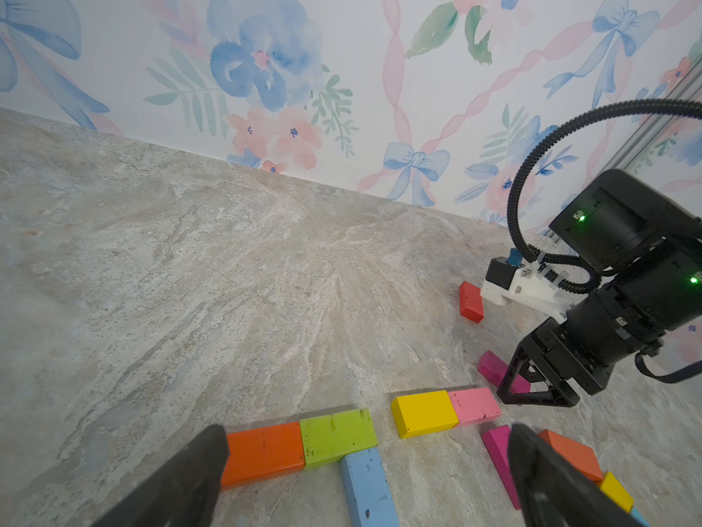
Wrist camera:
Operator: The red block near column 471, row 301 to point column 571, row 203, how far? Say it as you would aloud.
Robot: Eighteen centimetres.
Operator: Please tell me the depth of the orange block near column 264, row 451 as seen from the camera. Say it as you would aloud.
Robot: Twenty centimetres.
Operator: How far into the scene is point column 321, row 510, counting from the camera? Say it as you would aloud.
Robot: Twenty centimetres.
